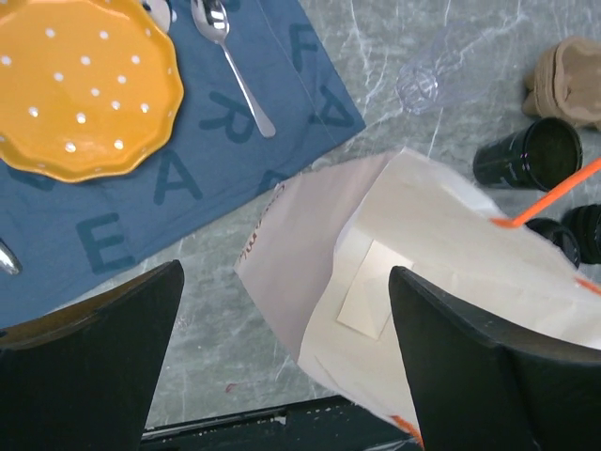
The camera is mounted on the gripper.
the dark cup at column 537, row 157 width (real) (centimeters)	7.4
straight-line distance the dark cup at column 537, row 157 to the spoon at column 209, row 16 (centimeters)	40.5
